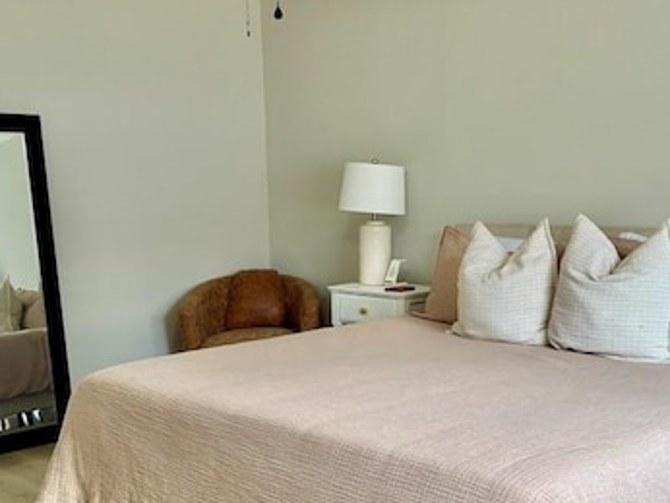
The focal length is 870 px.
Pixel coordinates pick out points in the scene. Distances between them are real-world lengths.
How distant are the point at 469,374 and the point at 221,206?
2936 mm

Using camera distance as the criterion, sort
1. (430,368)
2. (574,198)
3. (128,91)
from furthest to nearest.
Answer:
(128,91), (574,198), (430,368)

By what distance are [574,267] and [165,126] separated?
2.86m

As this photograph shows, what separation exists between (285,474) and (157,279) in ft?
10.2

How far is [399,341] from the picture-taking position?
11.1 ft

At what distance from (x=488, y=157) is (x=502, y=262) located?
1.03 m

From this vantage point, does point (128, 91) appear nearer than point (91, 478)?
No

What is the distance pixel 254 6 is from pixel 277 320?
1.93 meters

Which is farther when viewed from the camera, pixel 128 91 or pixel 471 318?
pixel 128 91

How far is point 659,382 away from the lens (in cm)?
255

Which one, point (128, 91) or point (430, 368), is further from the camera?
point (128, 91)

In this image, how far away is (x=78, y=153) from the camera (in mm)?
4802

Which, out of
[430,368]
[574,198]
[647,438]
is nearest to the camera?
[647,438]

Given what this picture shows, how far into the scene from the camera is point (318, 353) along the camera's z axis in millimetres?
3188

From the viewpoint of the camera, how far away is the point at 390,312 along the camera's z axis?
4300 millimetres

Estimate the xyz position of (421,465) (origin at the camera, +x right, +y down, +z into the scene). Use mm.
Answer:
(193, 480, 1920)

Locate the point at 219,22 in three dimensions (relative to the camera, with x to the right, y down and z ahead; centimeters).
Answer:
(-68, -136, 532)

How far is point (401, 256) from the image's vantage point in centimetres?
480

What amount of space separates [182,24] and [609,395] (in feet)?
11.9

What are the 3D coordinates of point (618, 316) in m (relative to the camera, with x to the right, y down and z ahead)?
(0.97, 0.22, 2.89)

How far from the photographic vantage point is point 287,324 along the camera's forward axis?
5.15m

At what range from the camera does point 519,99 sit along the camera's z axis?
413cm

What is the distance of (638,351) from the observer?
9.35ft
